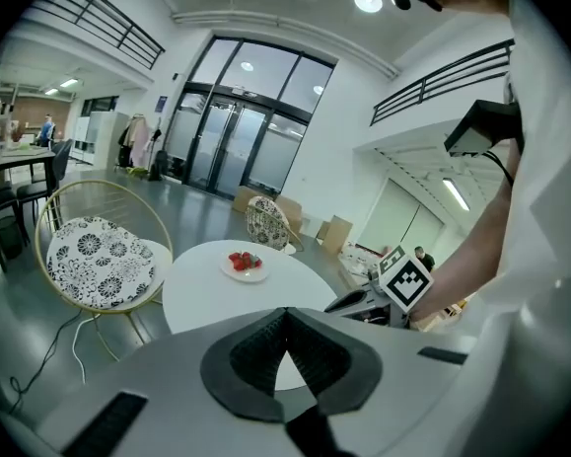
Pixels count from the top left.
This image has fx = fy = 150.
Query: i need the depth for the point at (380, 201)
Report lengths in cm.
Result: 371.8 cm
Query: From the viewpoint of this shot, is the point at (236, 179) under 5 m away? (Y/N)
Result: Y
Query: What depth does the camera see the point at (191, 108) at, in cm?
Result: 296.3 cm
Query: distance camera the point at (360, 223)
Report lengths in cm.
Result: 382.2 cm
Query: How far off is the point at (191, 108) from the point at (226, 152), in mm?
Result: 1674 mm
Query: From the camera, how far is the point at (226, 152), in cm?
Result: 345.8 cm
